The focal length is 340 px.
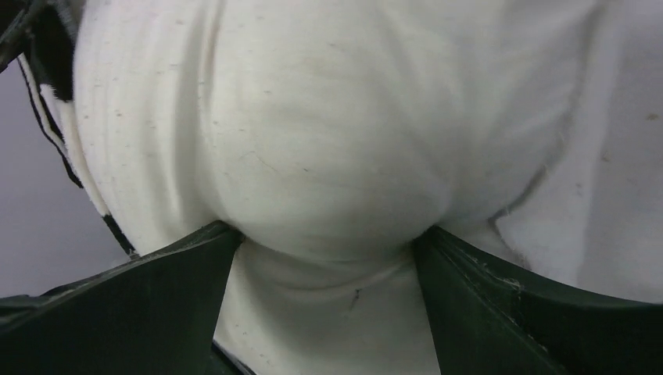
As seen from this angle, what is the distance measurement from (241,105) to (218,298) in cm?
7.4

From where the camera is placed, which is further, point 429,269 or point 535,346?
point 429,269

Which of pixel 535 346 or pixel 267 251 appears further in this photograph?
pixel 267 251

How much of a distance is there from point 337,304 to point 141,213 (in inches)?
3.71

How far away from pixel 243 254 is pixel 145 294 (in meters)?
0.062

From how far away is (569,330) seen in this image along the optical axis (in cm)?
5.5

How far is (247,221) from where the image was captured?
12.9cm

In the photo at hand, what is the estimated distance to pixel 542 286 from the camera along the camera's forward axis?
0.077 meters

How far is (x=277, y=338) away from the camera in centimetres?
14.3

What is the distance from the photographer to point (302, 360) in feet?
0.472

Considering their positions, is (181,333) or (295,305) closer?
(181,333)

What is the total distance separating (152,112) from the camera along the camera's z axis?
0.427 ft

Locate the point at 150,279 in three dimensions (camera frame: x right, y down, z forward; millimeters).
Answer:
(-43, 22, 82)

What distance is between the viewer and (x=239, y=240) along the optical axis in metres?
0.138

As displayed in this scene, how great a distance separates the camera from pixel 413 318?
0.461 ft

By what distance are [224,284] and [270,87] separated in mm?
79

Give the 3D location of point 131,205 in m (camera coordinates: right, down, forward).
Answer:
(-0.088, 0.008, 0.151)
